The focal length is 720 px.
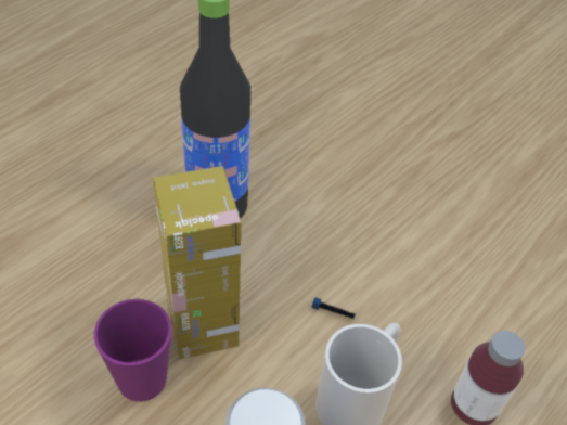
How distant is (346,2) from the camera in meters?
1.214

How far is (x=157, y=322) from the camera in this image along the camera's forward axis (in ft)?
2.310

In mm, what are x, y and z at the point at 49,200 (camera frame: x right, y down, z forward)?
(-291, -16, 893)

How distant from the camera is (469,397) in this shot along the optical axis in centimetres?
70.1

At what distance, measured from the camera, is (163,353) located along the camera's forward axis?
0.666 m

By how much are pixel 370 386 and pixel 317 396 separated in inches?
2.40

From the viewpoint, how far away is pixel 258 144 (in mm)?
978

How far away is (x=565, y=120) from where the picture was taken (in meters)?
1.047

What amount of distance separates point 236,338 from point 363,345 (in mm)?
139

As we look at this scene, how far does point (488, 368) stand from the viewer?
2.183ft

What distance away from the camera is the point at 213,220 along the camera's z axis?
2.019 ft

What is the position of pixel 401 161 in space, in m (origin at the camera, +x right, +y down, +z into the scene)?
(0.160, -0.070, 0.974)

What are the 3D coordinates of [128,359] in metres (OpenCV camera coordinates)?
(-0.161, 0.152, 0.745)

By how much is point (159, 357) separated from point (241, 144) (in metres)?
0.254

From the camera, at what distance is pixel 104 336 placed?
2.260ft

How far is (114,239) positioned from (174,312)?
20.2cm
